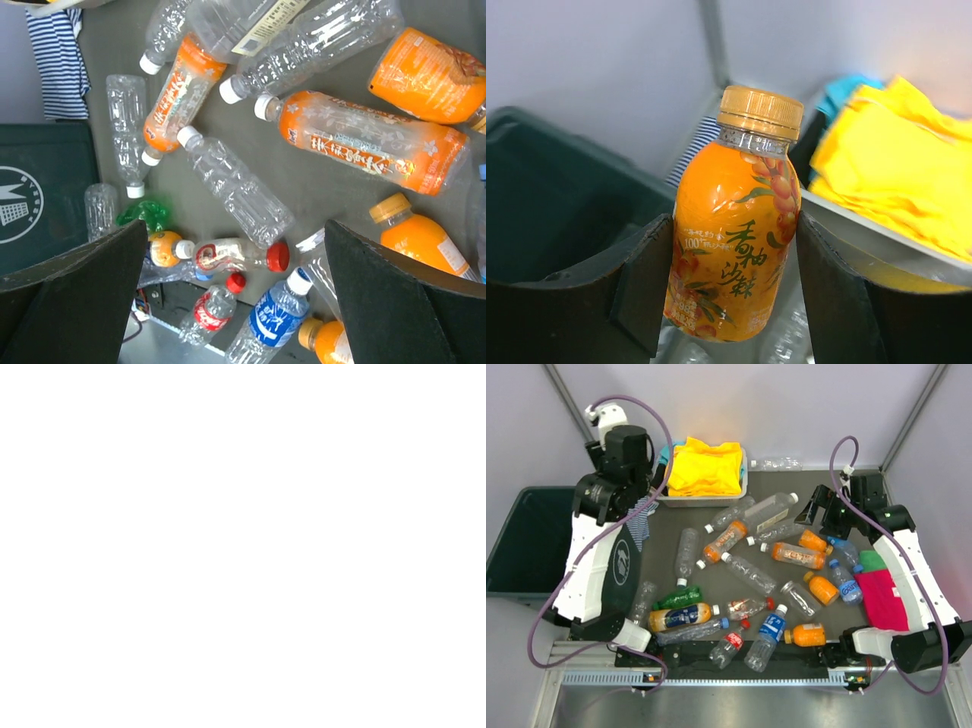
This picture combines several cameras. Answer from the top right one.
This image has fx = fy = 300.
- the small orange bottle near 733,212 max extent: 4.4 inches
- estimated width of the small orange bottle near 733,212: 2.2 inches
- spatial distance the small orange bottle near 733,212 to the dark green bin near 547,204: 16.0 inches
